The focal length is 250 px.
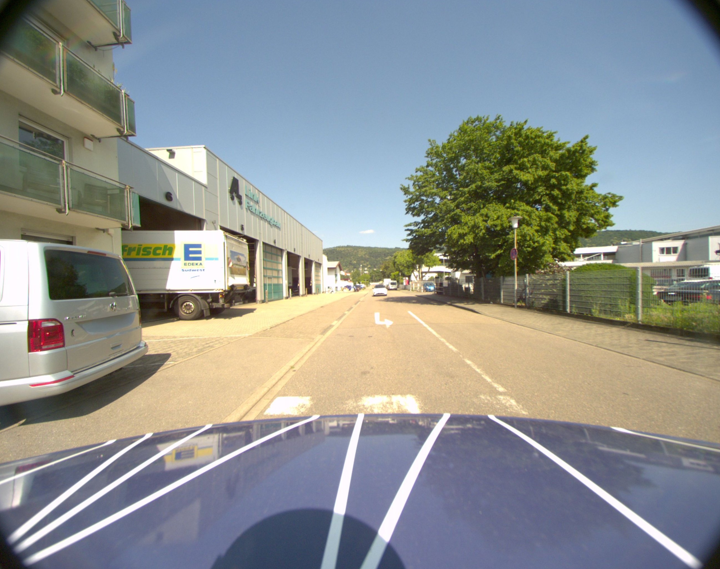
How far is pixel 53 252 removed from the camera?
682 centimetres

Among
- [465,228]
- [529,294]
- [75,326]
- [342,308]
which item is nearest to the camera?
[75,326]

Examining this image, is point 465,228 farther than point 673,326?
Yes

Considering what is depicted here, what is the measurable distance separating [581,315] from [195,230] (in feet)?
56.9

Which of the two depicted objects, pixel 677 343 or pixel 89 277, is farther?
pixel 677 343

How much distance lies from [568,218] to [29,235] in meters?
20.2

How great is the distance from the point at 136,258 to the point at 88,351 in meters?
9.02

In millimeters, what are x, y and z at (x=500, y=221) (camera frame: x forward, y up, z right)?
(13588, 3330, 7532)

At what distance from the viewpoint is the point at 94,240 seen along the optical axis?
7.67 m

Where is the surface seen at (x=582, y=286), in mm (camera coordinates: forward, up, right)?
(9008, -79, 7921)

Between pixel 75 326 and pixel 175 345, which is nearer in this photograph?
pixel 75 326

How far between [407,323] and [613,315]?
6668 millimetres

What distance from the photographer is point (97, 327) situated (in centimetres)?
312

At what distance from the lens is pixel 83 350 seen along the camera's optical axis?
2946 millimetres

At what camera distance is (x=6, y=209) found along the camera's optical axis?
5342mm

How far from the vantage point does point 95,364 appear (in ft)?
10.3

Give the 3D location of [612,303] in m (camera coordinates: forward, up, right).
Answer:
(8.31, -0.62, 8.32)

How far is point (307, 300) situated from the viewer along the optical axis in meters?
23.9

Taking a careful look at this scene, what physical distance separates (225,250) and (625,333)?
43.4 ft

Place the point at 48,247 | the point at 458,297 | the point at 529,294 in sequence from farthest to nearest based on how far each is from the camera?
the point at 458,297
the point at 529,294
the point at 48,247

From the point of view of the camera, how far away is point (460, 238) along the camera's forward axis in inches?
581

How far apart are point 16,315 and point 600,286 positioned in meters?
13.0
